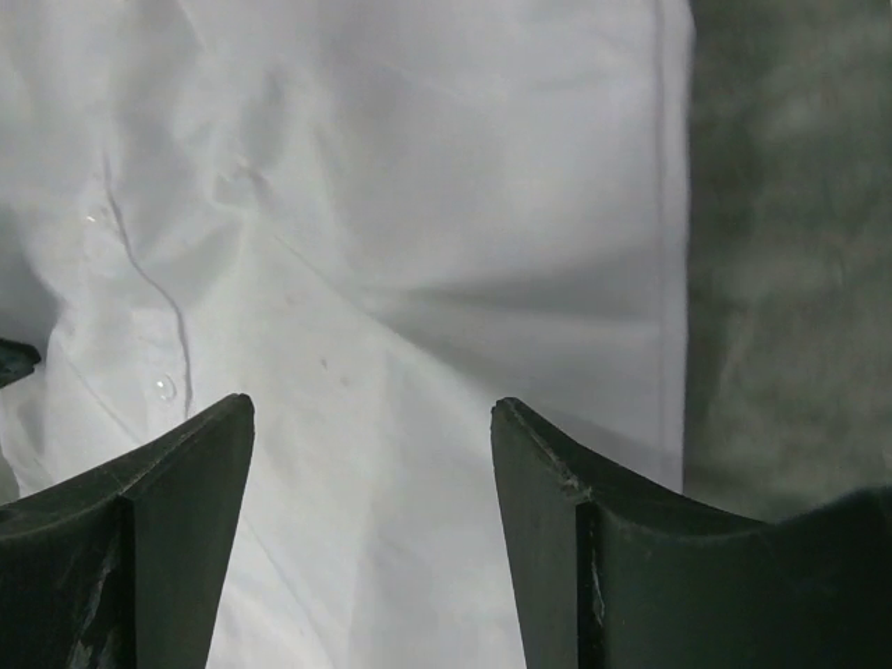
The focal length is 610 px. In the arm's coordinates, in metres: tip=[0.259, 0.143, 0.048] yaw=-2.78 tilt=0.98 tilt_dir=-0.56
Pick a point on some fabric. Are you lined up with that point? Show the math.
Fabric: at (325, 208)
Where the gripper would land if lowered vertically: (459, 382)
Error right in the picture ≈ -0.047 m
Error up in the picture ≈ 0.052 m
Picture right, in the arm's axes = (cos(yaw), sin(yaw)) = (cos(-2.78), sin(-2.78)) = (-0.935, -0.354)
Picture up, in the arm's axes = (-sin(yaw), cos(yaw)) = (0.354, -0.935)
Move = error right × picture right + error up × picture up = -0.047 × (-0.935, -0.354) + 0.052 × (0.354, -0.935) = (0.062, -0.032) m
Target = tip + move = (0.259, 0.143) + (0.062, -0.032) = (0.321, 0.111) m
Distance to move = √(0.062² + (-0.032)²) = 0.070 m
Lined up (within 0.02 m)? 0.070 ≥ 0.02, so no
